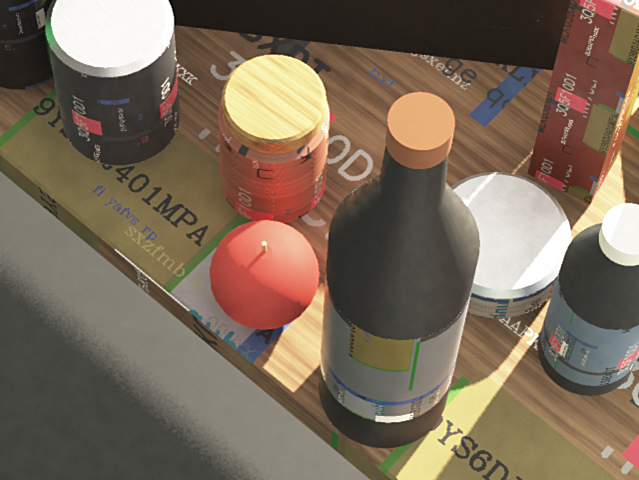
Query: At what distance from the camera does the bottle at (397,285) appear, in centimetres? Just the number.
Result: 91.1
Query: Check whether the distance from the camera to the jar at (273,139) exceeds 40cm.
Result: Yes.
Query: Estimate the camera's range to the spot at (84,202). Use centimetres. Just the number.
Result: 115.4
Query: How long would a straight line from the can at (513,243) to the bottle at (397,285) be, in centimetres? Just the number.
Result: 21.4
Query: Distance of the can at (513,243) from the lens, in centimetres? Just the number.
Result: 110.9
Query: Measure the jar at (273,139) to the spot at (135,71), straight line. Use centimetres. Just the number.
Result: 8.9
